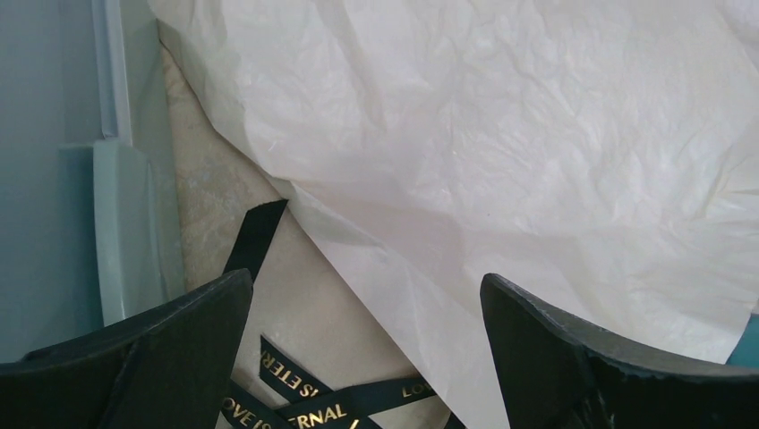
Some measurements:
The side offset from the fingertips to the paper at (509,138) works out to 122 mm right.
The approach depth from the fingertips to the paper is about 209 mm.
